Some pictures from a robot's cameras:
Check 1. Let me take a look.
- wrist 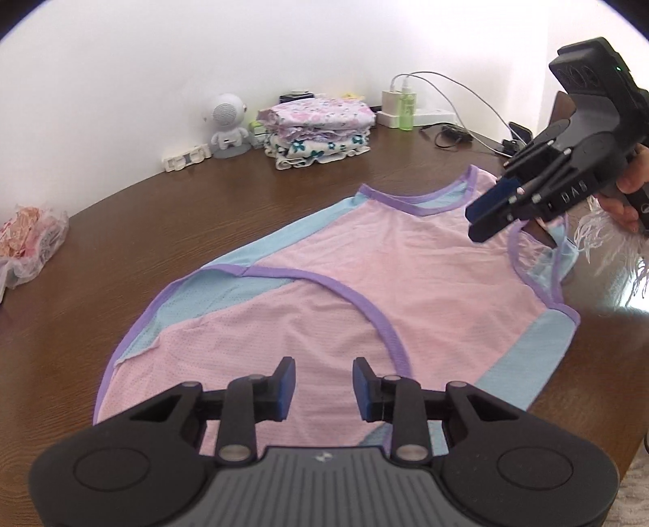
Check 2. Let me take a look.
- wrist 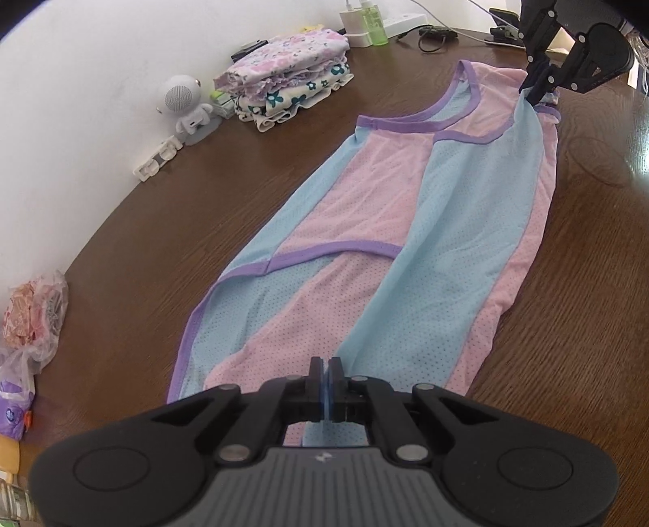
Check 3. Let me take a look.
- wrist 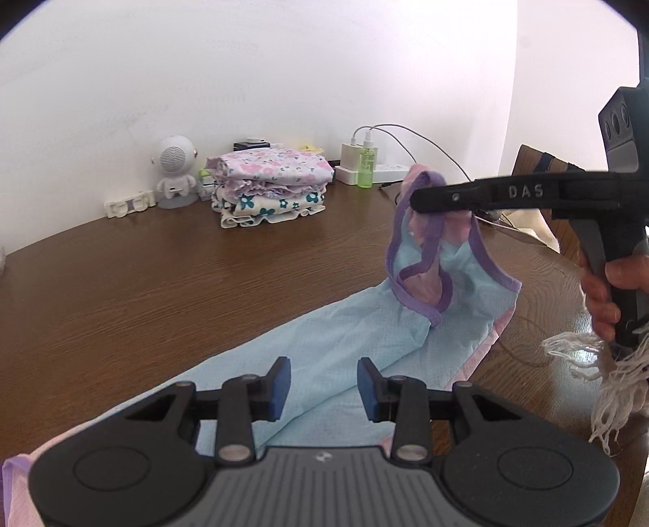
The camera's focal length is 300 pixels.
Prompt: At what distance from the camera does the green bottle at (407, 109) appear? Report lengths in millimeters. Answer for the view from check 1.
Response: ~571 mm

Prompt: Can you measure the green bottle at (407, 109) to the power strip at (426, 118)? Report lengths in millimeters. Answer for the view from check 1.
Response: ~81 mm

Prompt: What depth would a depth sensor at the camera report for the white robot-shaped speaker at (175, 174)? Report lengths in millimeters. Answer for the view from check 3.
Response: ~470 mm

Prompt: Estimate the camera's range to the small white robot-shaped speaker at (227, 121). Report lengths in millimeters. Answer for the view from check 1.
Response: ~500 mm

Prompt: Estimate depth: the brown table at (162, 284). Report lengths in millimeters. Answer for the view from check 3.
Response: ~296 mm

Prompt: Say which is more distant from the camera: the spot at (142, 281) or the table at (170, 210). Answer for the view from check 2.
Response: the table at (170, 210)

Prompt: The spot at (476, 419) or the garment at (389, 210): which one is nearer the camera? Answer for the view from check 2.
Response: the spot at (476, 419)

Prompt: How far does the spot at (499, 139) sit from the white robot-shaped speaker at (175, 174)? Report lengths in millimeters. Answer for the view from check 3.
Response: ~1253 mm

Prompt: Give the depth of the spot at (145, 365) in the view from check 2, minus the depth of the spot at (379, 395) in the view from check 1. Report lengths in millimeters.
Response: 139 mm

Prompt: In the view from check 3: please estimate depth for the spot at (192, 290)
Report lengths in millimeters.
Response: ~292 mm

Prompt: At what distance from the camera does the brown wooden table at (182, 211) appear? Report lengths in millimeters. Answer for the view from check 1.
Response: ~399 mm

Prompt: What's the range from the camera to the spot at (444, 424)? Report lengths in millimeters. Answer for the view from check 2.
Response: ~68 mm

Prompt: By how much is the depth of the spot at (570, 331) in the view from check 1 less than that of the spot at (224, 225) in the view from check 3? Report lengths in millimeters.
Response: 213 mm

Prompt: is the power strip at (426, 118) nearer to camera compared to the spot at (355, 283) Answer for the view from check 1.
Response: no

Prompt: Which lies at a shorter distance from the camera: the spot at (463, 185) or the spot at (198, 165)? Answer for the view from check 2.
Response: the spot at (463, 185)

